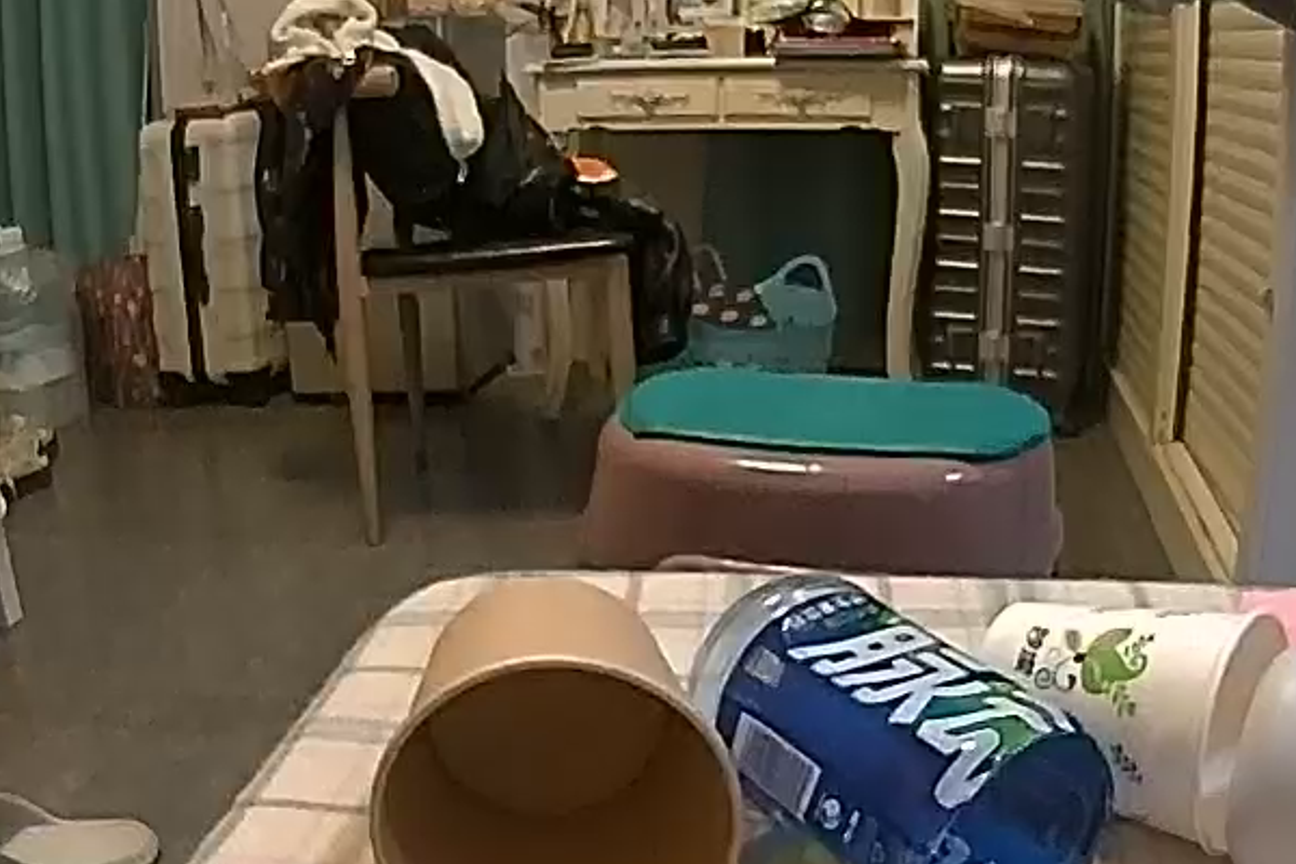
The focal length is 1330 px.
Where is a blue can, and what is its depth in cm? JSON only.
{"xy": [916, 767], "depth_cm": 30.7}
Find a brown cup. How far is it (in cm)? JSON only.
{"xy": [560, 778], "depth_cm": 38.2}
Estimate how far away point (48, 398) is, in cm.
260.2
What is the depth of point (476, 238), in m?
1.912
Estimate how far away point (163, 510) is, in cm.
217.8
